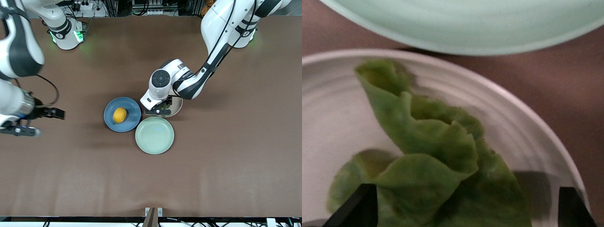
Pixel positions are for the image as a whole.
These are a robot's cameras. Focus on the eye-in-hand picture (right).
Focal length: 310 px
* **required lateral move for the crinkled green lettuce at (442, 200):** left
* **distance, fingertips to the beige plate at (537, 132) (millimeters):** 58
